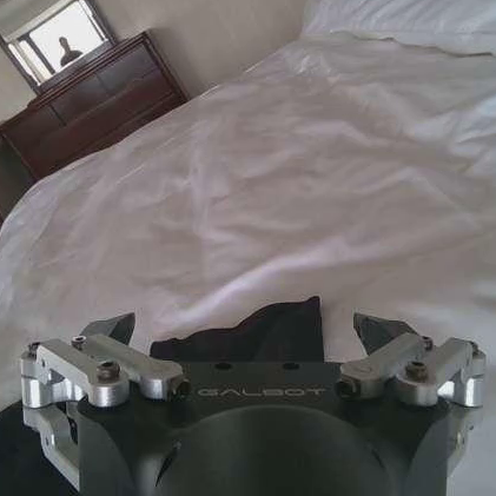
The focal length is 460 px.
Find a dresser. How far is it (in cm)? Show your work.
Pixel: (123, 88)
Endpoints: (14, 151), (164, 62)
Size in the image = √((164 - 14)² + (151 - 62)²) = 174 px
Real size ≈ 113.4 cm
Distance from the camera = focal length × real size / size in the image = 460 × 113.4 / 174 = 299.8 cm
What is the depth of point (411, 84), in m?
0.628
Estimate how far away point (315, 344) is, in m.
0.336
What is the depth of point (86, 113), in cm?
295.2
